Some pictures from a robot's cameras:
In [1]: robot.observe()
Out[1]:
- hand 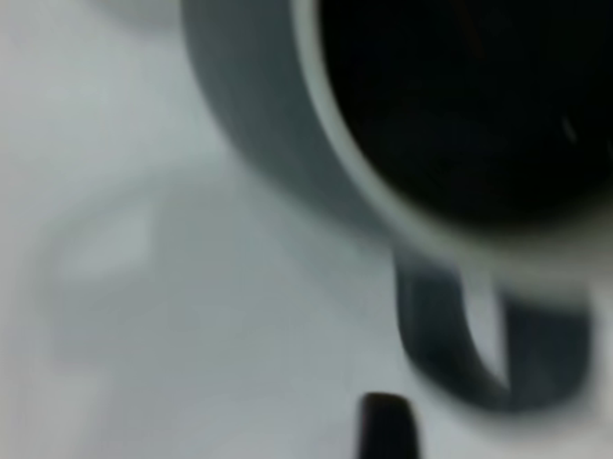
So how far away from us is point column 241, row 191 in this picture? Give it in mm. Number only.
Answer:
204
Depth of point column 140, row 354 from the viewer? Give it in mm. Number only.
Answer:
209
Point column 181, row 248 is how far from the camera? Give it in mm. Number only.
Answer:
205
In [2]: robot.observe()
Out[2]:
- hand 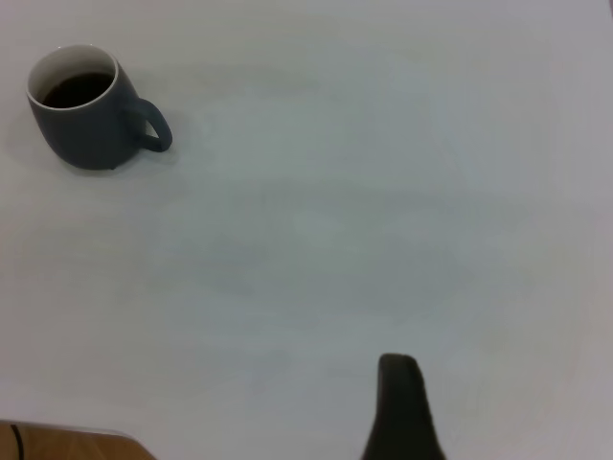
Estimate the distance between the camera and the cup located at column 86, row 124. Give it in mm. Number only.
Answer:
517
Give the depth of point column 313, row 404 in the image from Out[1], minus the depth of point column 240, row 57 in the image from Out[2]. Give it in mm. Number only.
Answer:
-427
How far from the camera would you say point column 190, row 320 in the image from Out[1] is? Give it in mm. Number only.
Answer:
210
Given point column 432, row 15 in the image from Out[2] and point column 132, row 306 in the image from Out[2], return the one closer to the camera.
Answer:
point column 132, row 306 in the image from Out[2]
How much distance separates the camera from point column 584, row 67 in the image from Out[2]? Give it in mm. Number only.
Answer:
647
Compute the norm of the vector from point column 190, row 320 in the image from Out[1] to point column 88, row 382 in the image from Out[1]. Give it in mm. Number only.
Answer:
30
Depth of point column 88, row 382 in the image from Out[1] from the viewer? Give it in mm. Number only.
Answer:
208
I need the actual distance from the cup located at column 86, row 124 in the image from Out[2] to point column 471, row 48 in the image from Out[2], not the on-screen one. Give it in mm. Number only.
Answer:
422
